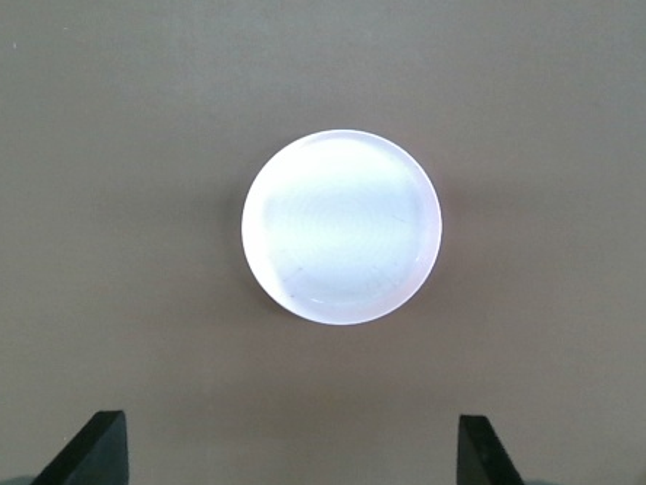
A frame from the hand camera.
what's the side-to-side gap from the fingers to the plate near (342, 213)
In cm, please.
2 cm to the right, roughly.
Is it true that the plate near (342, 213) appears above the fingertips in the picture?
Yes.
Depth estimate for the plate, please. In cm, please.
Maybe 53 cm.
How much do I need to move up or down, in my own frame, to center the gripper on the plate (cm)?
3 cm up.
